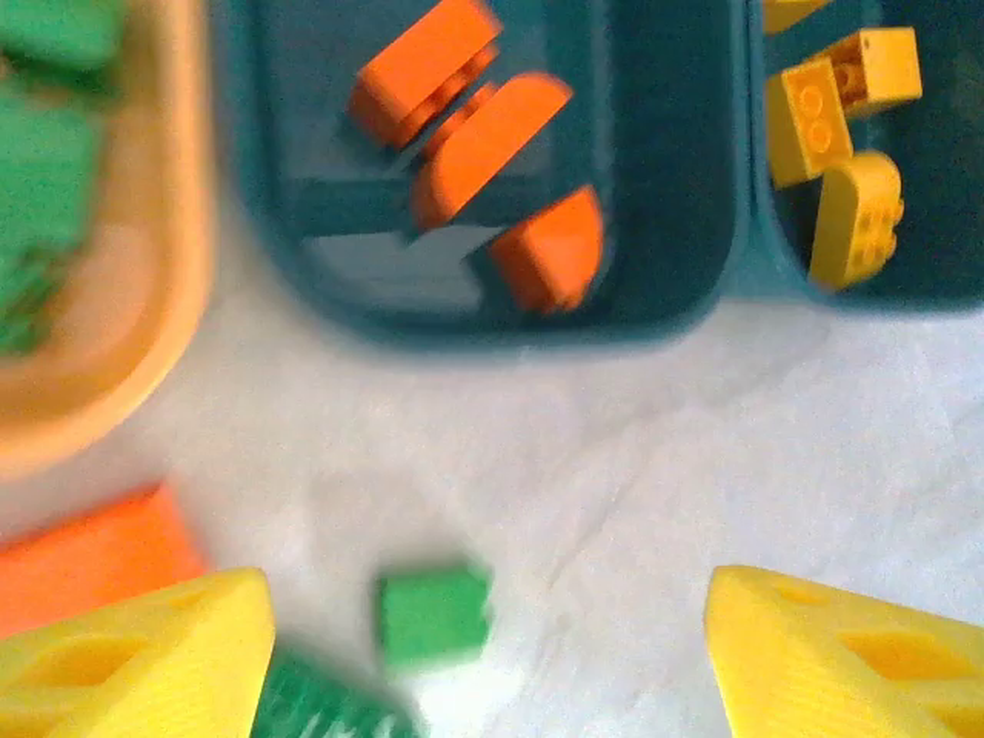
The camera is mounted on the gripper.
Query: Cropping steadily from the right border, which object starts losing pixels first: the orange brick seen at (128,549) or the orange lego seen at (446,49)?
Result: the orange lego
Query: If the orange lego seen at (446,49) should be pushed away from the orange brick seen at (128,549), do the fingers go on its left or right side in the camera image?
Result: left
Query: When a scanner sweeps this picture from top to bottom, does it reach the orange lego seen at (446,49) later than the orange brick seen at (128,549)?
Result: no
